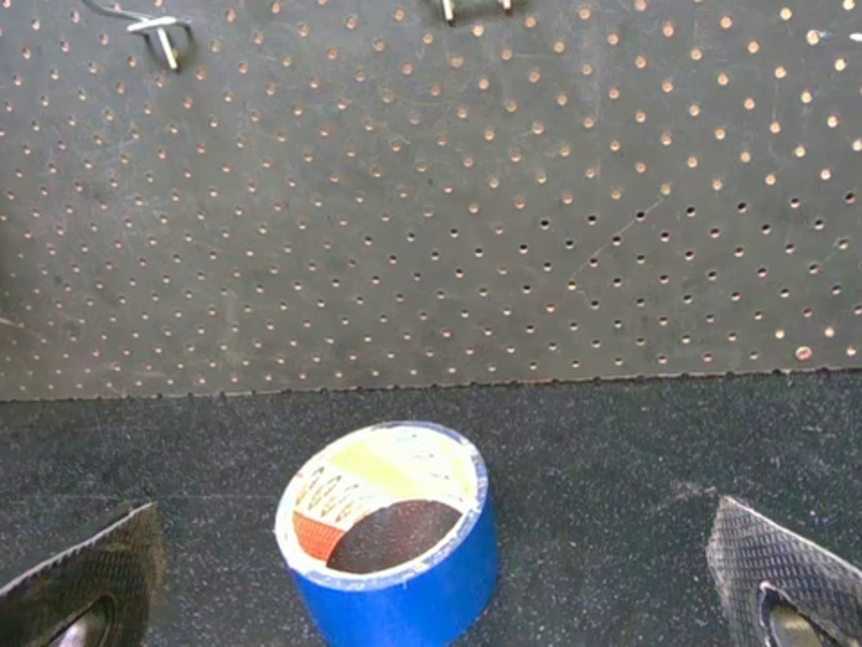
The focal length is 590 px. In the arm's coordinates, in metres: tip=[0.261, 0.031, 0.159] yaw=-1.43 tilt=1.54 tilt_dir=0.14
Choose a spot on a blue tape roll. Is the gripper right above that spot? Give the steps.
Blue tape roll: at (410, 604)
Where the gripper would land: below the image
Gap right in the image ≈ -0.029 m
Gap up in the image ≈ 0.062 m
Image right, in the arm's axes = (cos(yaw), sin(yaw)) = (cos(-1.43), sin(-1.43)) = (0.140, -0.990)
Image up, in the arm's axes = (-sin(yaw), cos(yaw)) = (0.990, 0.140)
Move = gap right × image right + gap up × image up = -0.029 × (0.140, -0.990) + 0.062 × (0.990, 0.140) = (0.057, 0.037) m
Goal = tip + move = (0.261, 0.031) + (0.057, 0.037) = (0.318, 0.068) m
Distance to move = √(0.057² + 0.037²) = 0.068 m
Lined up (within 0.02 m)? 0.068 ≥ 0.02, so no
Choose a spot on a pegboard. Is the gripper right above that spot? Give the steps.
Pegboard: at (580, 189)
Where the gripper would land: below the image
Gap right in the image ≈ 0.068 m
Gap up in the image ≈ 0.239 m
Image right, in the arm's axes = (cos(yaw), sin(yaw)) = (cos(-1.43), sin(-1.43)) = (0.140, -0.990)
Image up, in the arm's axes = (-sin(yaw), cos(yaw)) = (0.990, 0.140)
Move = gap right × image right + gap up × image up = 0.068 × (0.140, -0.990) + 0.239 × (0.990, 0.140) = (0.246, -0.034) m
Goal = tip + move = (0.261, 0.031) + (0.246, -0.034) = (0.507, -0.003) m
Distance to move = √(0.246² + (-0.034)²) = 0.248 m
Lined up (within 0.02 m)? 0.248 ≥ 0.02, so no
